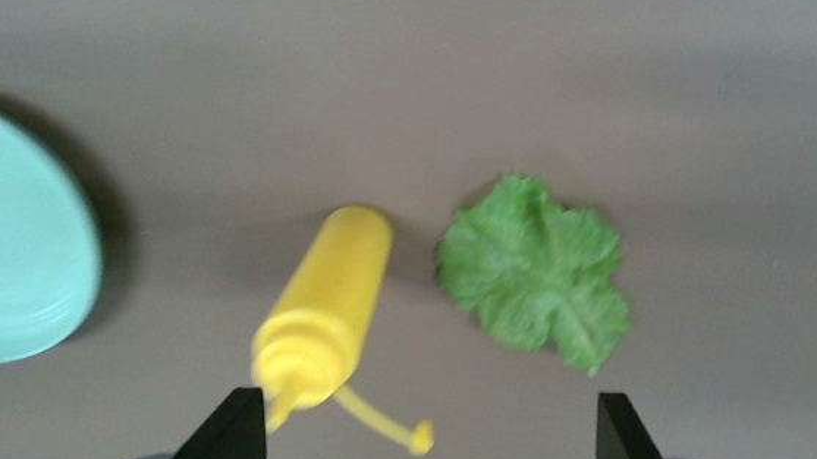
Gripper tips nearest to the bottle at pixel (311,338) or the mint-green plate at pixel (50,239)?
A) the mint-green plate
B) the bottle
B) the bottle
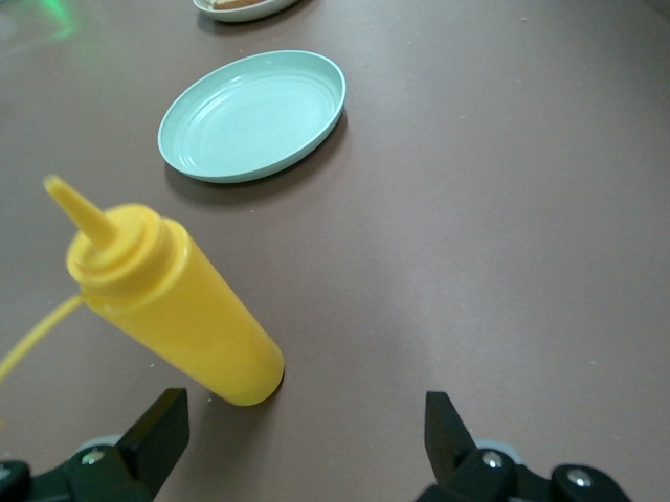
Gripper tips nearest to the yellow squeeze bottle or the plate at pixel (254,115)?
A) the plate
B) the yellow squeeze bottle
B) the yellow squeeze bottle
